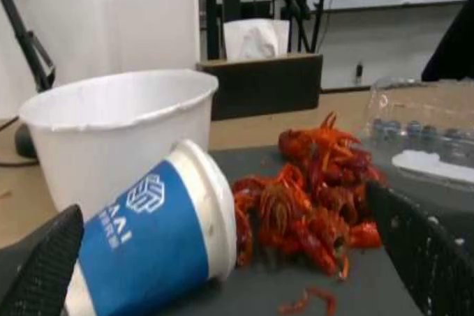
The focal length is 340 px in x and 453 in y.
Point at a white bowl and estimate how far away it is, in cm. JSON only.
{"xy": [103, 130], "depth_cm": 30.2}
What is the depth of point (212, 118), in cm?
63.0
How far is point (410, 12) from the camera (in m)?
2.51
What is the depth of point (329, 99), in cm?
71.0
